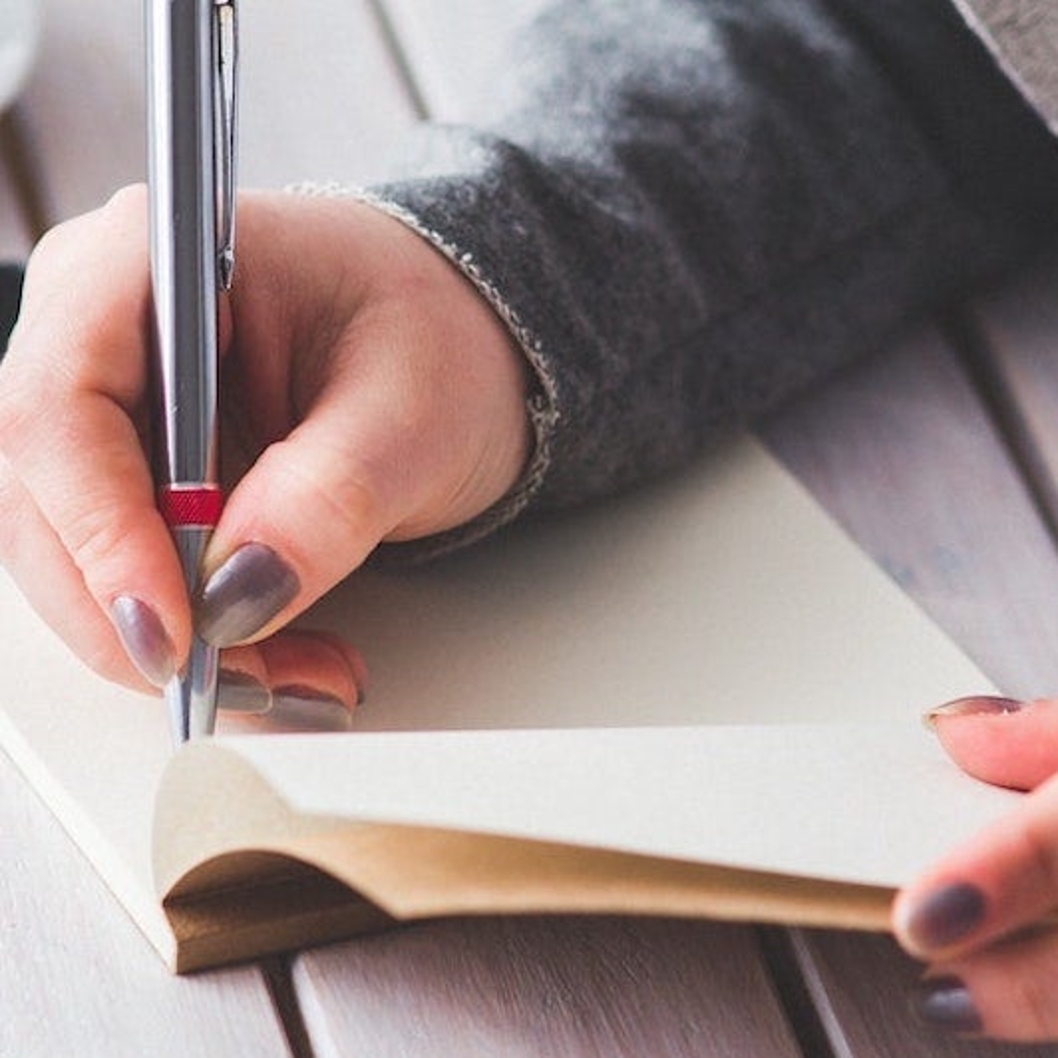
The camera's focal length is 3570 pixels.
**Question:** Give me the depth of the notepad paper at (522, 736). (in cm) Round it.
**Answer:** It's about 48 cm away.

